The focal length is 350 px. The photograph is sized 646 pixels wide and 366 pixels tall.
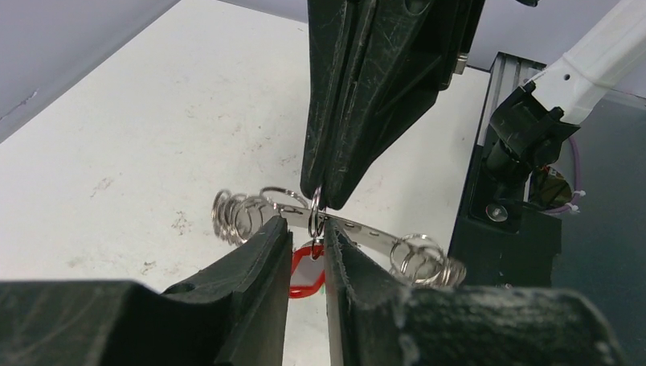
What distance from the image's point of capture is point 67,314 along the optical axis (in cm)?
3.1

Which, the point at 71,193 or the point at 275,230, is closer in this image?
the point at 275,230

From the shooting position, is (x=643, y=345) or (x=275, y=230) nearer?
(x=275, y=230)

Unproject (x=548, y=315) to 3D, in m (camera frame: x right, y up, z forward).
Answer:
(0.020, -0.012, 0.032)

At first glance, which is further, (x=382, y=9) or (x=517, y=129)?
(x=517, y=129)

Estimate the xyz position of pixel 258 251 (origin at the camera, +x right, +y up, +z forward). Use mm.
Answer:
(-19, -20, 100)

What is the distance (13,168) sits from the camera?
521 mm

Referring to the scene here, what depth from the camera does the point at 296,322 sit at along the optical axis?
0.41 meters

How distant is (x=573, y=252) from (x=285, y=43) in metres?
0.61

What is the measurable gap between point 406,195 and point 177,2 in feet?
2.31

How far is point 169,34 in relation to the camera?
724 millimetres

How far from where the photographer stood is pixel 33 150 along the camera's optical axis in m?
0.54

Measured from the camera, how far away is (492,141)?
0.57 metres

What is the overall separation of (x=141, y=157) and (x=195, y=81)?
186 mm

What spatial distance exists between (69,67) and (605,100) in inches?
39.89

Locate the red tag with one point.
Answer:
[304,269]

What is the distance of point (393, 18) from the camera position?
0.380ft

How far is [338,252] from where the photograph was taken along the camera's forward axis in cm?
10.0
